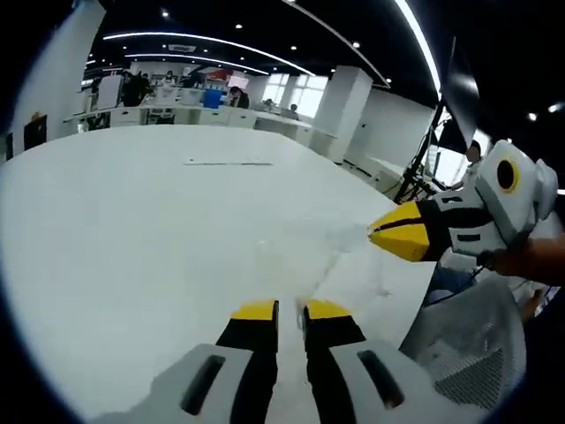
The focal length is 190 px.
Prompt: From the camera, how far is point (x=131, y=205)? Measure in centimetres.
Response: 25.5 cm

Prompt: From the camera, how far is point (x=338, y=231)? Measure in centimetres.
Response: 39.9 cm

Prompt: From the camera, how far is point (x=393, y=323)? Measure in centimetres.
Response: 21.6 cm

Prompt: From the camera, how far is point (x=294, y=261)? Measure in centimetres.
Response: 28.3 cm

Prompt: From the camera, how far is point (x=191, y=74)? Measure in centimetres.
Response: 411.7 cm

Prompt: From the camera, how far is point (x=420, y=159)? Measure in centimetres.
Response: 73.6 cm

